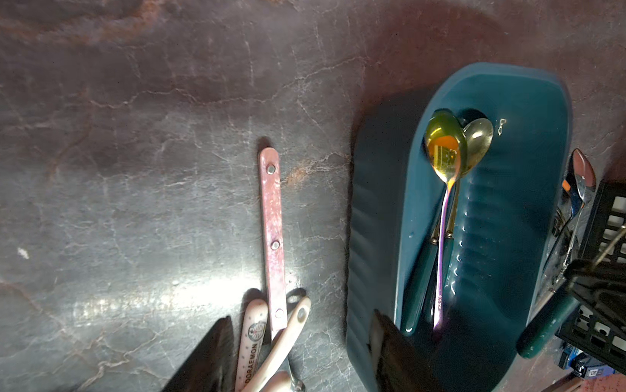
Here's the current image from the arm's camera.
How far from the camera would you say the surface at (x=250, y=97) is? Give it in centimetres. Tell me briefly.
In this image, the depth of the surface at (x=250, y=97) is roughly 14.5 centimetres.

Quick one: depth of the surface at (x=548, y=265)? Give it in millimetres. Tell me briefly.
From the viewpoint of this photo, the surface at (x=548, y=265) is 402 millimetres away.

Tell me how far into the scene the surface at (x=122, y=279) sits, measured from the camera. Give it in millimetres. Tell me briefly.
In camera coordinates, the surface at (x=122, y=279) has a depth of 136 millimetres.

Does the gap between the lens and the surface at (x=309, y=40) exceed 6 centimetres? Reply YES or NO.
YES

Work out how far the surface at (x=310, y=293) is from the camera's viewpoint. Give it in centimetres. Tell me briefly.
The estimated depth of the surface at (x=310, y=293) from the camera is 19.9 centimetres.

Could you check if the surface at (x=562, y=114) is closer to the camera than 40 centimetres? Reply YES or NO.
YES

